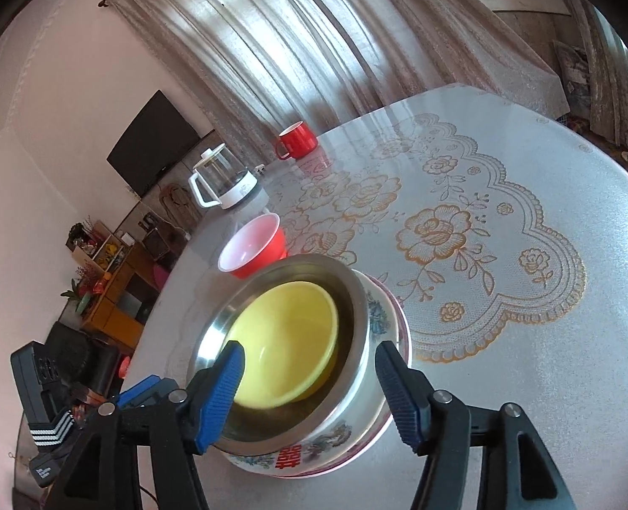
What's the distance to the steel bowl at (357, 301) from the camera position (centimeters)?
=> 16.7 centimeters.
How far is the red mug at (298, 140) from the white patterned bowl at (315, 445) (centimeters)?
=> 69.1 centimeters.
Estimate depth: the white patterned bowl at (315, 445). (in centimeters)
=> 13.8 centimeters.
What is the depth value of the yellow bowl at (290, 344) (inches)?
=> 9.0 inches.
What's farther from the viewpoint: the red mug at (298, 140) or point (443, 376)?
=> The red mug at (298, 140).
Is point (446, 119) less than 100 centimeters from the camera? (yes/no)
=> Yes.
